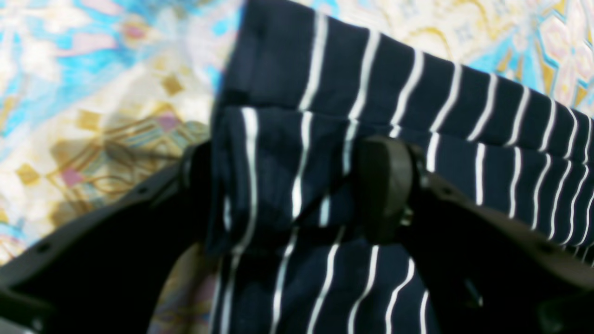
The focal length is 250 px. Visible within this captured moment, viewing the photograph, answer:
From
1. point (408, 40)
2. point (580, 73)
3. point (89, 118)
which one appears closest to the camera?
point (89, 118)

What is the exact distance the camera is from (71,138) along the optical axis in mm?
95

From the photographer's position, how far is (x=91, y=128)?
95mm

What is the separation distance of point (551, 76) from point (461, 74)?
0.076m

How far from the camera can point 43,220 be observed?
9.8 centimetres

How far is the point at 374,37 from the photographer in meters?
0.119

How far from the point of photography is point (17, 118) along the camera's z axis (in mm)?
88

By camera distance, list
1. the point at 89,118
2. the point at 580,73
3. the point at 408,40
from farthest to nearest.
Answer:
1. the point at 580,73
2. the point at 408,40
3. the point at 89,118

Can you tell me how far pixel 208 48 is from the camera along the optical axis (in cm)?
10.0

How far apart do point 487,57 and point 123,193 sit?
0.196m

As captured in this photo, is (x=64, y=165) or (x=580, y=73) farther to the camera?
(x=580, y=73)

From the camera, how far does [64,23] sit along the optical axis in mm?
85

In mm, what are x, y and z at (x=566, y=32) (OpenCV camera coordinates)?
(166, -86, 154)

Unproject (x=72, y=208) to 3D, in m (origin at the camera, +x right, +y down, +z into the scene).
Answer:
(-0.092, 0.016, 0.100)

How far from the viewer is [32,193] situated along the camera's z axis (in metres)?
0.095

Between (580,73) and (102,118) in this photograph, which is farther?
(580,73)

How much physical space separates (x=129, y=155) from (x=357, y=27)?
0.113 meters

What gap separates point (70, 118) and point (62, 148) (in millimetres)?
12

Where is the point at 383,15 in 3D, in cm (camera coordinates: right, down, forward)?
(3.8, -7.3, 11.8)

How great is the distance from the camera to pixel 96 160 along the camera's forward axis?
9.9 centimetres

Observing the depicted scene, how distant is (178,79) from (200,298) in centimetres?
9.5

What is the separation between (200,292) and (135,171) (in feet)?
0.194
